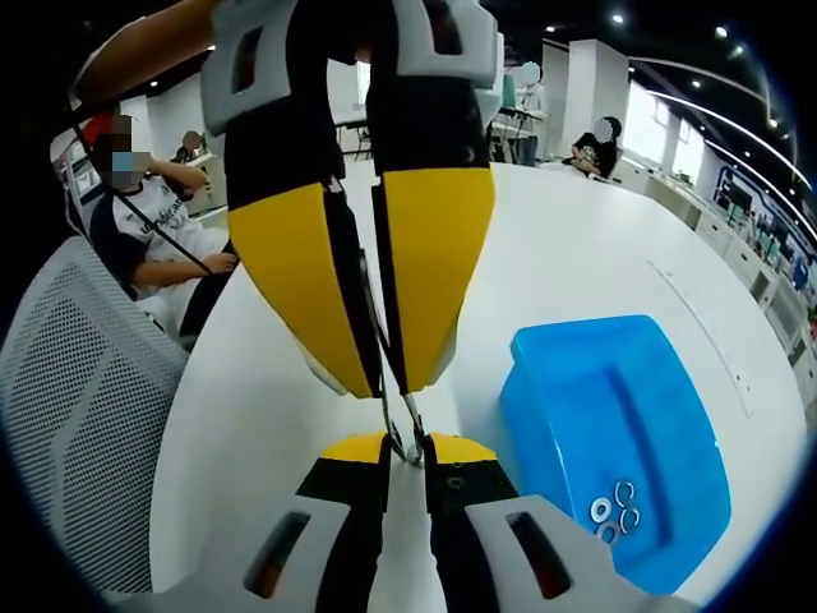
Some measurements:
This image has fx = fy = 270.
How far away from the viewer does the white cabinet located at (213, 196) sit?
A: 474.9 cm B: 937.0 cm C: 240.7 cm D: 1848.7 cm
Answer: C
